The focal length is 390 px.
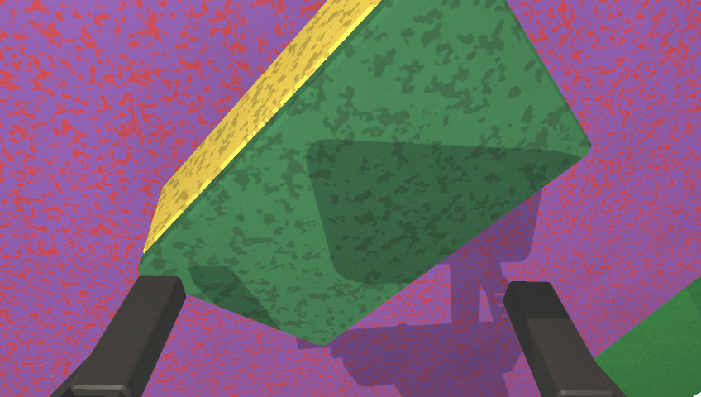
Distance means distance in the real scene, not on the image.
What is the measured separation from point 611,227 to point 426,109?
16.2cm

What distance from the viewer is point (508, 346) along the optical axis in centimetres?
26.0

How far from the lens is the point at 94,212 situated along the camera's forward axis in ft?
0.455

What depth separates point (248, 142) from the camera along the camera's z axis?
0.311 ft

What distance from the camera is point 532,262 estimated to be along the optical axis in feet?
0.680

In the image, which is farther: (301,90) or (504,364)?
(504,364)

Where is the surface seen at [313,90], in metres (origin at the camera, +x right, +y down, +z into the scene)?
(-0.008, -0.023, 0.085)

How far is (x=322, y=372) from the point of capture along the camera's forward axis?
0.236 metres

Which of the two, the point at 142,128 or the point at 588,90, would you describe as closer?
the point at 142,128

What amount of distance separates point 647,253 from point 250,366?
232mm

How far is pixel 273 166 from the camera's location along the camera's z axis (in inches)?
3.73

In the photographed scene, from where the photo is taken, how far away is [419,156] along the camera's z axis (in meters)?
0.101

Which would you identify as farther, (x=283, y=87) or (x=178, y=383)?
(x=178, y=383)

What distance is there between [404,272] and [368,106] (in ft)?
0.202

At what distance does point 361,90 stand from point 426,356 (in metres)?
0.208

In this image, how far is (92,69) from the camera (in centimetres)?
11.0

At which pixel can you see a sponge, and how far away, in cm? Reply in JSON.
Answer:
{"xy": [363, 162], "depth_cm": 9.9}

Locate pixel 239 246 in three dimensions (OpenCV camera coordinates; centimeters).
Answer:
(-3.1, 1.3, 10.8)
